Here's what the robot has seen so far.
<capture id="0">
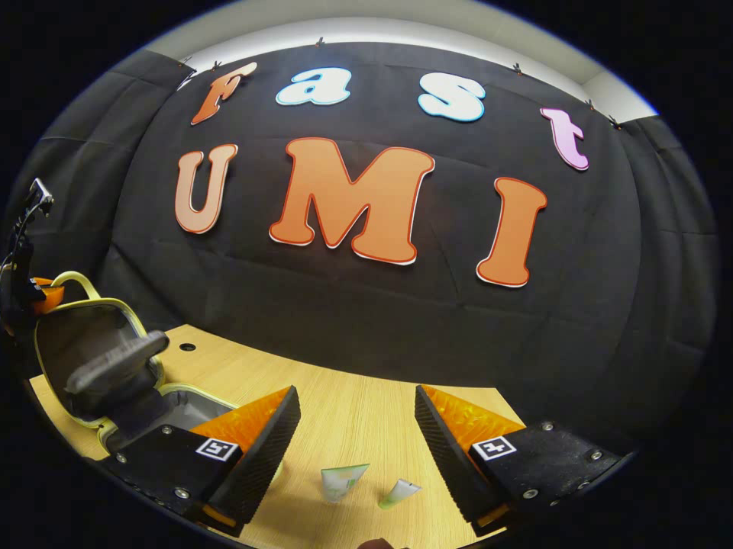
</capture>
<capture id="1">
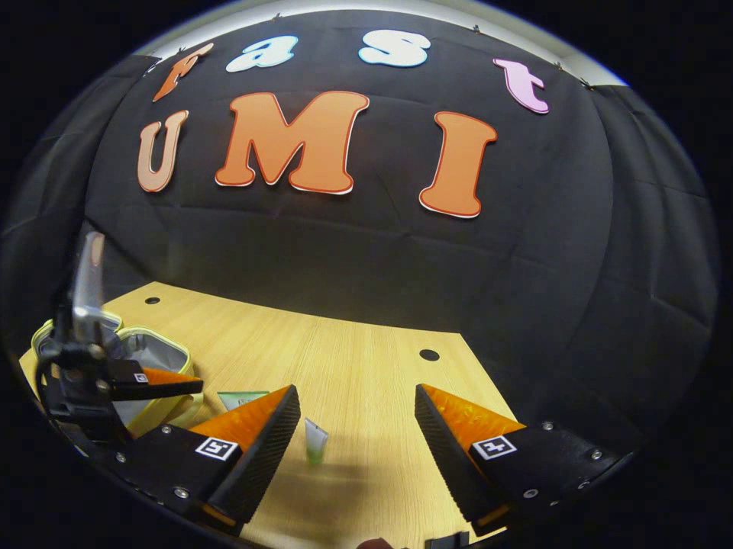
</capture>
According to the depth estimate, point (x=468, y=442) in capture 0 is 7.2 cm from the camera.
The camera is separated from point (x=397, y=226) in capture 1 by 55.7 cm.
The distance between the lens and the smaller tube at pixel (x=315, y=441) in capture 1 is 21.4 cm.
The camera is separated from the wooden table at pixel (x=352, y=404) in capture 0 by 50.4 cm.
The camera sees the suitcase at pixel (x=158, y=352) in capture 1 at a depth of 33.1 cm.
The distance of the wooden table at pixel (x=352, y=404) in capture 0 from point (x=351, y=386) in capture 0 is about 7.9 cm.
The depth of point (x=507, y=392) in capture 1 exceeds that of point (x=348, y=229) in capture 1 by 19.5 cm.
